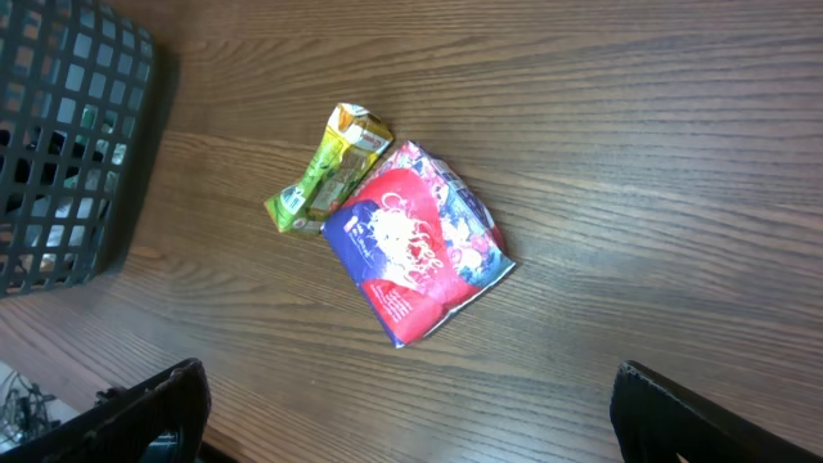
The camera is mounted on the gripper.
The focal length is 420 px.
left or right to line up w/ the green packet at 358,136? left
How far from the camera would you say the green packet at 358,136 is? 37.5 centimetres
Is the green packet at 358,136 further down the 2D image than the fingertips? no
